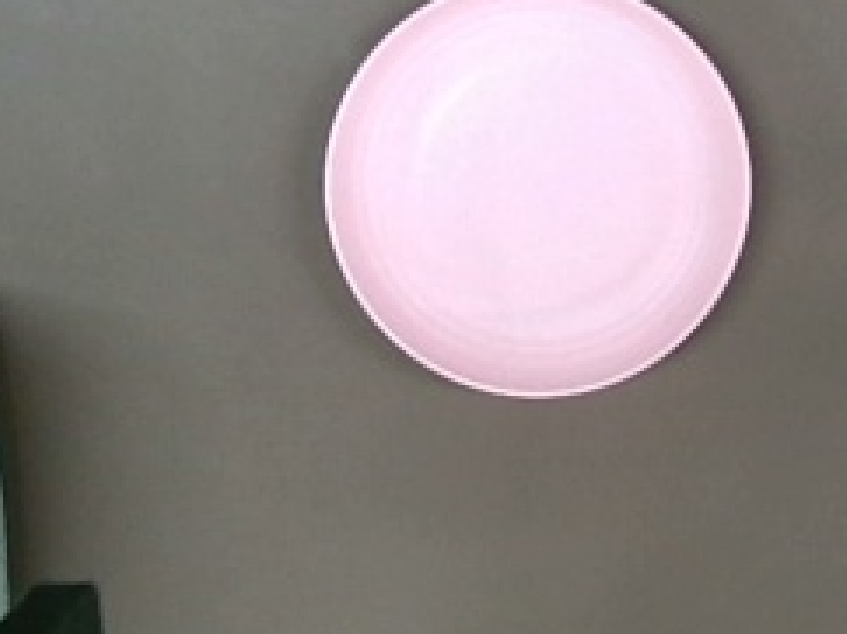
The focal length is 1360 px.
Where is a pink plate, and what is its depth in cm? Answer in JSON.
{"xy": [540, 180], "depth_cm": 65.6}
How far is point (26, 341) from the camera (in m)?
0.667
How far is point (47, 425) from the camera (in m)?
0.672
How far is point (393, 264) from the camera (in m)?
0.655
